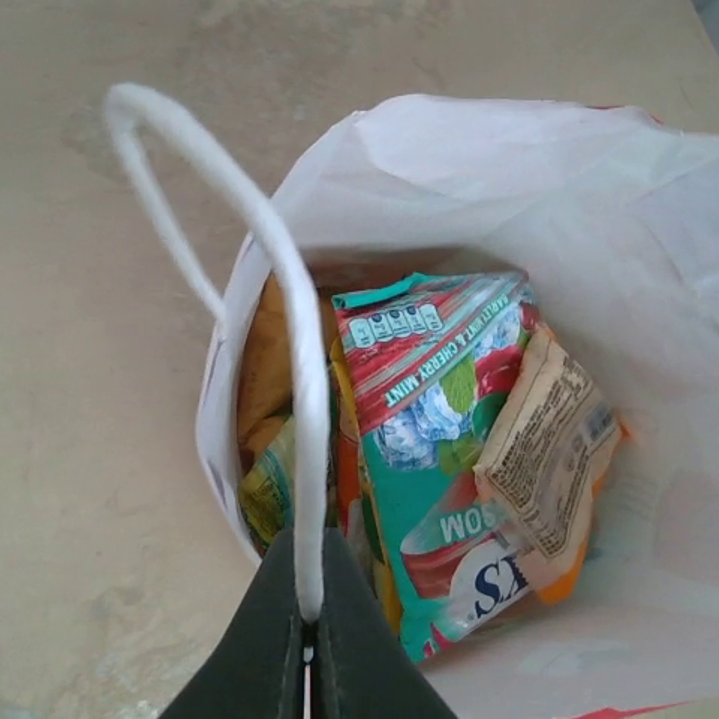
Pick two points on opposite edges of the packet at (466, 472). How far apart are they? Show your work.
Actual size ≈ 14.3 cm
Opposite edges: (430, 276), (493, 616)
Size in pixels = √((493 − 430)² + (616 − 276)²) = 346 px
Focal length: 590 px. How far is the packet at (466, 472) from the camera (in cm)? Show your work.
Depth = focal length × actual size / size in pixels = 590 × 14.3 / 346 = 24.4 cm
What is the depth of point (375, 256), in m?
0.268
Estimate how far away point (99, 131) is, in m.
0.412
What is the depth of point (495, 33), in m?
0.533
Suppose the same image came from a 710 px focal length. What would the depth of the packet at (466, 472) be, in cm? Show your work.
Depth = focal length × actual size / size in pixels = 710 × 14.3 / 346 = 29.3 cm
